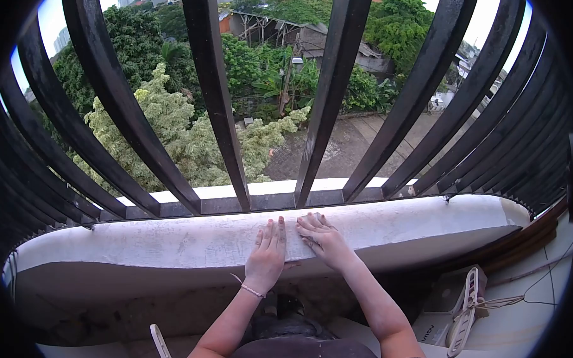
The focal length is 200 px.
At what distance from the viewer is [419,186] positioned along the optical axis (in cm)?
44.2

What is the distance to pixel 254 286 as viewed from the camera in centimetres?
36.8

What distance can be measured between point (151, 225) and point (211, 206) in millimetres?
224

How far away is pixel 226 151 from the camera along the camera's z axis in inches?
8.69

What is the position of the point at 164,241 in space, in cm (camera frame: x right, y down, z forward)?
(-31.6, 16.3, 41.2)

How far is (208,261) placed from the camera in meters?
0.40

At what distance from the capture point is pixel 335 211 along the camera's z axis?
493mm

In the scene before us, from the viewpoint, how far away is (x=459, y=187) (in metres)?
0.47

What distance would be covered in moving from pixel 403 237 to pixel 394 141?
1.178ft

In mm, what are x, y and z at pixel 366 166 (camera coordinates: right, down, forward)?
(141, -22, 323)

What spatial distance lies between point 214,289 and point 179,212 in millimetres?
1789

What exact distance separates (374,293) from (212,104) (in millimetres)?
419

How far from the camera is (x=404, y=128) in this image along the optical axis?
213 mm

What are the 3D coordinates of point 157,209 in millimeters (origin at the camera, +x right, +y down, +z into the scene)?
(-299, 70, 378)

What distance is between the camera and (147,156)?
0.660 feet

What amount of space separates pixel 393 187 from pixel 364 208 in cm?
12.7

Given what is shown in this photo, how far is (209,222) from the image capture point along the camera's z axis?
0.46 metres
